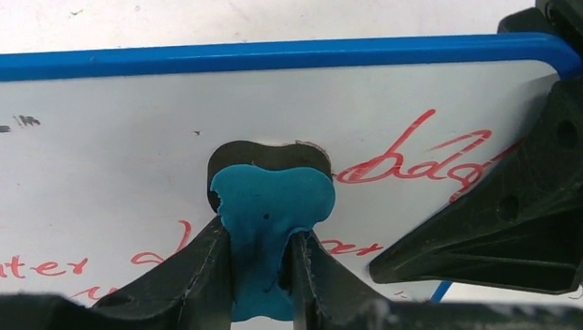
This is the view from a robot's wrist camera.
Compute the depth of the red writing at 399,167 in camera coordinates.
a. 13.7 cm
b. 22.2 cm
Answer: a. 13.7 cm
Given pixel 223,206 and pixel 86,241, return the one farther from the camera.
a. pixel 86,241
b. pixel 223,206
Answer: a. pixel 86,241
Estimate depth: the whiteboard at 97,155.
a. 12.5 cm
b. 8.1 cm
c. 19.5 cm
Answer: a. 12.5 cm
what is distance of pixel 550,310 to the camera
a. 2.2 cm
b. 3.4 cm
Answer: b. 3.4 cm
Compute the depth of pixel 391,274 in camera coordinates.
a. 12.3 cm
b. 17.9 cm
Answer: b. 17.9 cm
